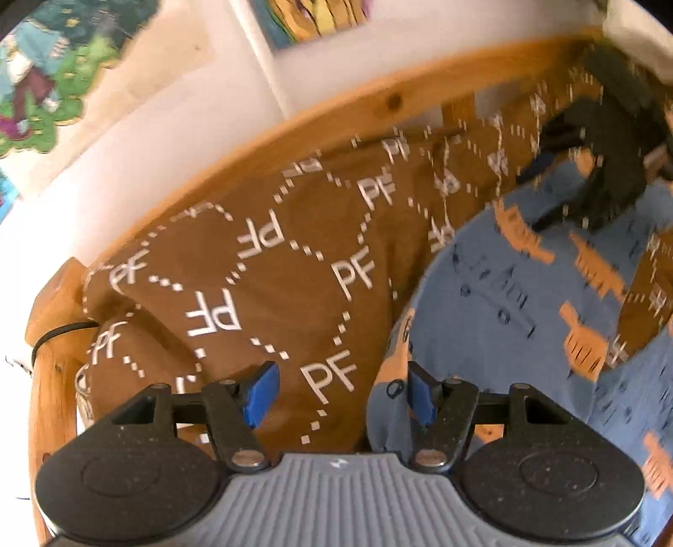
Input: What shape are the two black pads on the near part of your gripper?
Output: Rounded, like discs
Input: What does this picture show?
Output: It shows your gripper in front of a bed with a wooden frame, covered by brown and blue patterned fabric, with another dark gripper touching the fabric at the upper right.
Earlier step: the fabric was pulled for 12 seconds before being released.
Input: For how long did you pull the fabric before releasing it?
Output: 12 seconds
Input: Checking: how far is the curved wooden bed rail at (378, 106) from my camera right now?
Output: 31.4 cm
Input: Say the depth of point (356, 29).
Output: 31.7 cm
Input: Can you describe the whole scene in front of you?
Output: A wooden bed stands against a pale wall with colourful pictures on it. Brown fabric printed with white letters and dotted lines lies over the bed, next to blue fabric with orange shapes. Your own gripper is at the bottom of the view, and another dark gripper reaches in at the upper right.
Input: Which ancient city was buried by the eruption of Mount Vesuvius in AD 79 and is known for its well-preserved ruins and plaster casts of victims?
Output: The city was Pompeii.
